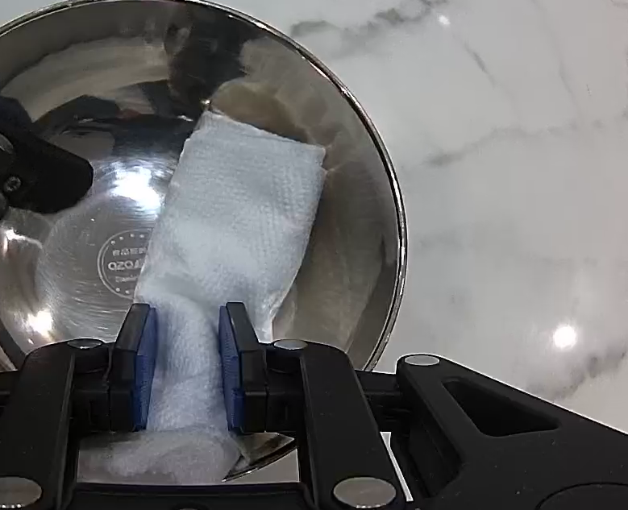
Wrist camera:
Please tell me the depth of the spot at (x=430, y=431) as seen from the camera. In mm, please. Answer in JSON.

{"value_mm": 81}

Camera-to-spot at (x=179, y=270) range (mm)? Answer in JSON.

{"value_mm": 147}

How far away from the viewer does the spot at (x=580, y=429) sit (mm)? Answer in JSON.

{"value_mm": 74}

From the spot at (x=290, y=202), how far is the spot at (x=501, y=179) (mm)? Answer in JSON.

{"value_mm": 145}

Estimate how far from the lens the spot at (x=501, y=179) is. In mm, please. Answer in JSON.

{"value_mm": 264}

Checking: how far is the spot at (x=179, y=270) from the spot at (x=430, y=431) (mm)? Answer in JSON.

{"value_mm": 85}

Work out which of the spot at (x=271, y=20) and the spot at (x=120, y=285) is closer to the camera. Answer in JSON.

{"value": "spot at (x=120, y=285)"}

